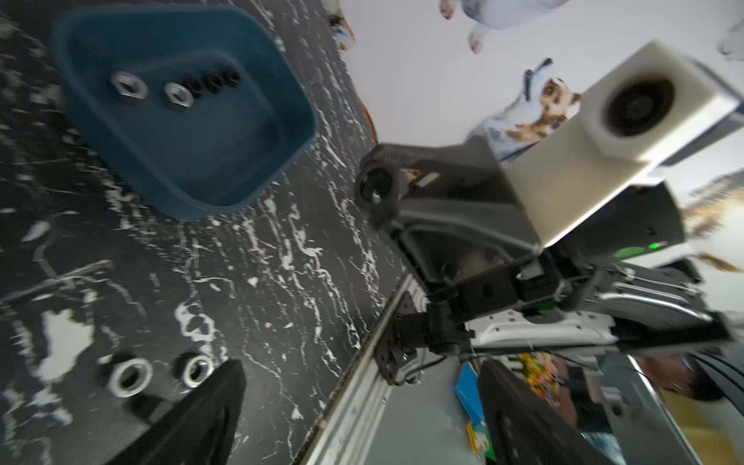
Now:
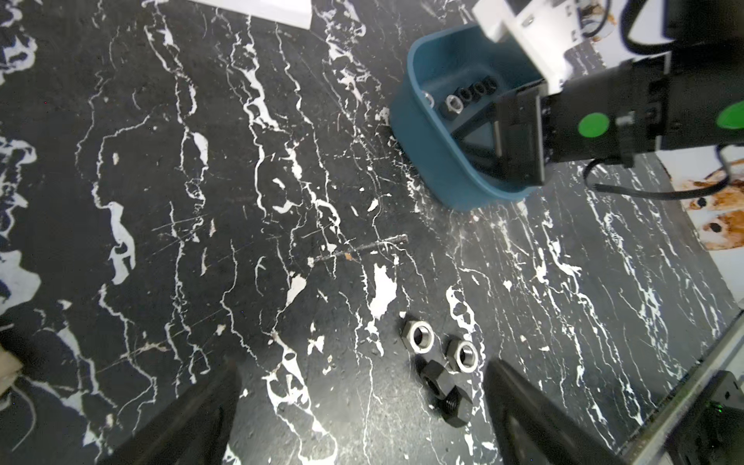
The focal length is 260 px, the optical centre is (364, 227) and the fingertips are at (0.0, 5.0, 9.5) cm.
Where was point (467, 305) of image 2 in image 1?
[204, 316]
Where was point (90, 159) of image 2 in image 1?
out of view
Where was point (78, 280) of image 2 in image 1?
out of view
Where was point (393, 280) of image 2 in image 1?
[85, 323]
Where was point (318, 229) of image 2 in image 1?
out of view
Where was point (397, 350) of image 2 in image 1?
[96, 405]
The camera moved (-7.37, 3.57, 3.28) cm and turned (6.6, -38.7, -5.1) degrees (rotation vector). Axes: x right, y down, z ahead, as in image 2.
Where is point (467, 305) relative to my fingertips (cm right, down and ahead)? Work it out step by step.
In image 1: (204, 316)
Lens distortion: small
With the camera's turn undone = (204, 316) rotated by (-6.6, 38.7, 5.1) degrees = (387, 329)
Disparity in x = 387 - 467 = -80 px
Pixels from centre = 387 - 364 = 23 px
Depth = (focal length · move right - pixels from centre · move ahead) / disparity = (260 · (-7.37) - 23 · 3.28) / (-80) = (-1916.2 - 75.44) / (-80) = -1991.64 / (-80) = 24.9 cm
Right of the camera ≈ 9.9 cm
Down from the camera ≈ 7.1 cm
Offset = (right, down, depth) - fingertips = (9.9, 7.1, 24.9) - (0.0, 5.0, 9.5) = (9.9, 2.1, 15.4) cm
Between the fingers? no
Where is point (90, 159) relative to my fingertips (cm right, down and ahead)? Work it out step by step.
In image 1: out of view, so can't triangulate
Estimated depth ≈ 17.6 cm
Right of the camera ≈ -18.5 cm
Down from the camera ≈ -4.3 cm
Offset = (right, down, depth) - fingertips = (-18.5, -4.3, 17.6) - (0.0, 5.0, 9.5) = (-18.5, -9.3, 8.1) cm
Between the fingers? no
